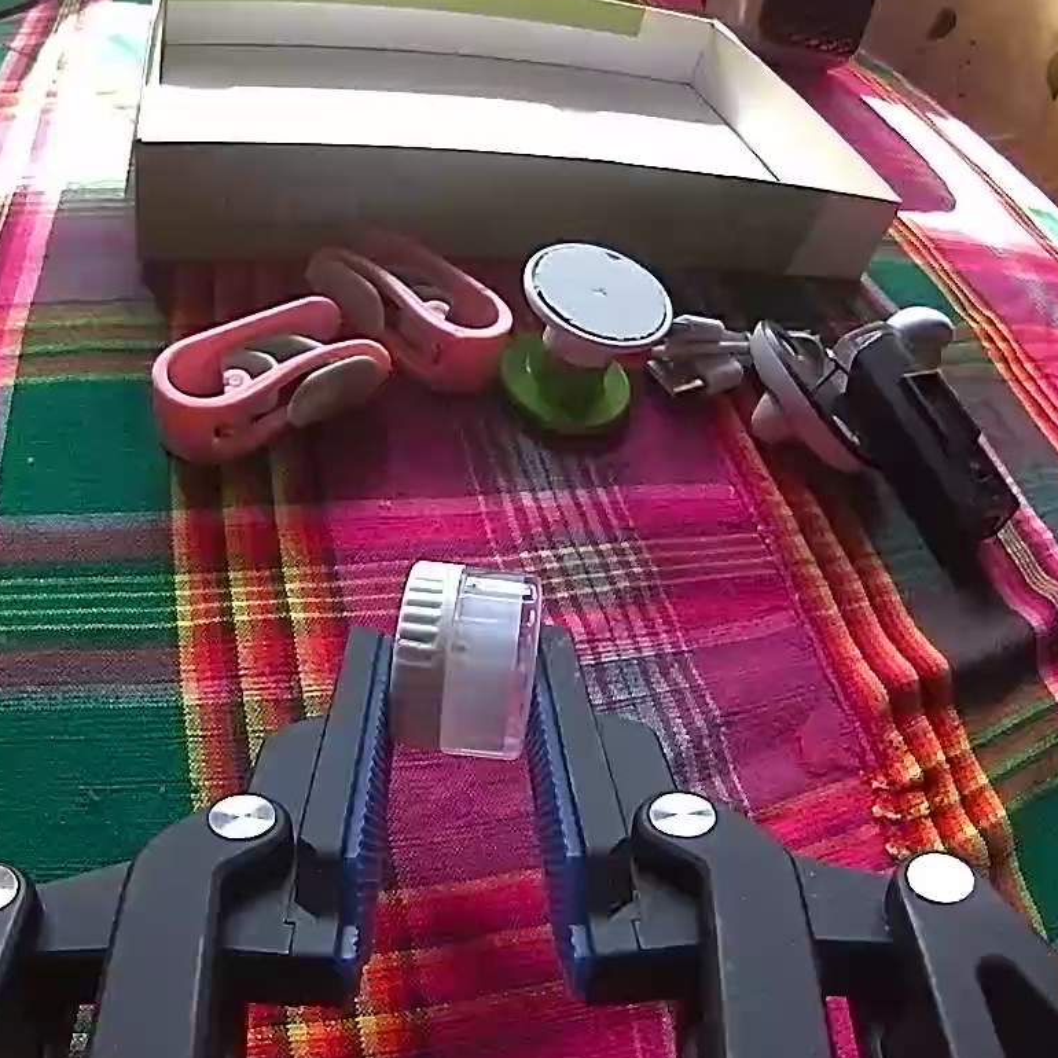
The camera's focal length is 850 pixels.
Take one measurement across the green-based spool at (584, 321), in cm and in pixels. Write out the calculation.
True size ~ 4.5 cm
Endpoints: (536, 425), (618, 252)
Size in the image = sqrt((618 - 536)**2 + (425 - 252)**2) = 191 px
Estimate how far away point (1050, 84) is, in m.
0.637
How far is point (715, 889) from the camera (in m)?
0.067
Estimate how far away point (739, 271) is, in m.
0.261
